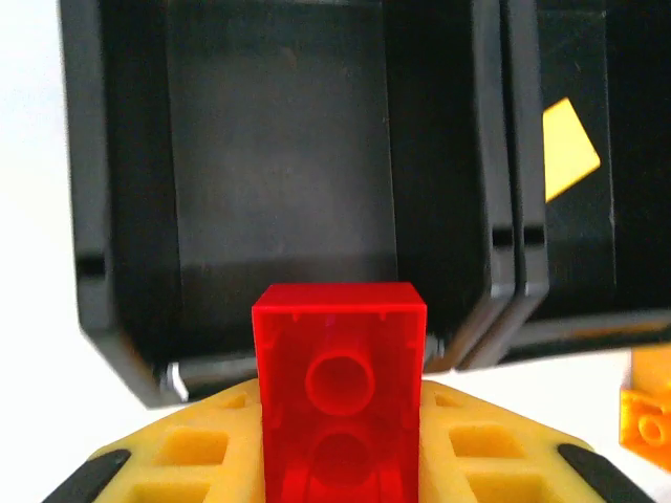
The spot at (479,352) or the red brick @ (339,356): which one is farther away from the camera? spot at (479,352)
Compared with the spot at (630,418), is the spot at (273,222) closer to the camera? yes
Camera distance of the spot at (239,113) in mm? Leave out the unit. 180
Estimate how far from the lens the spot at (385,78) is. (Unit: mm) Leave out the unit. 191
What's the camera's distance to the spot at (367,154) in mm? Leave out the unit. 190
